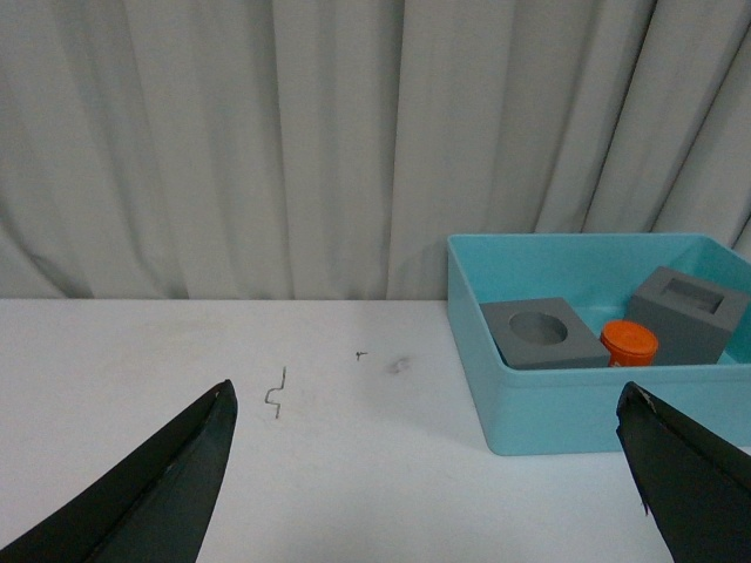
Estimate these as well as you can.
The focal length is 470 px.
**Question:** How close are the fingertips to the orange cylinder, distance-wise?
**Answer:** roughly 14 in

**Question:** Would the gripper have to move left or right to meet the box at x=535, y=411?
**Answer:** right

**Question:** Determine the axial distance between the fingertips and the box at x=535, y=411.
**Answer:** roughly 7 in

